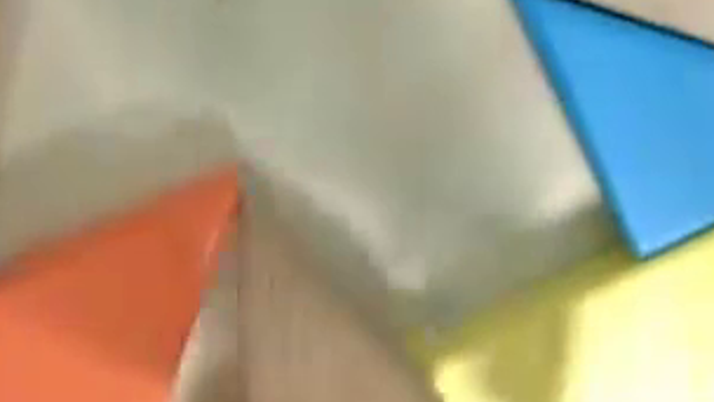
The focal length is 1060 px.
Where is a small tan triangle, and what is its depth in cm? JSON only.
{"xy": [337, 391], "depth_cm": 12.5}
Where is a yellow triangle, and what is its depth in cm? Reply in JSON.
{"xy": [691, 346], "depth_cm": 12.7}
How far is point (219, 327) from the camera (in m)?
0.13
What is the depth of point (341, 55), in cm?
12.1
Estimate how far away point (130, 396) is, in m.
0.13
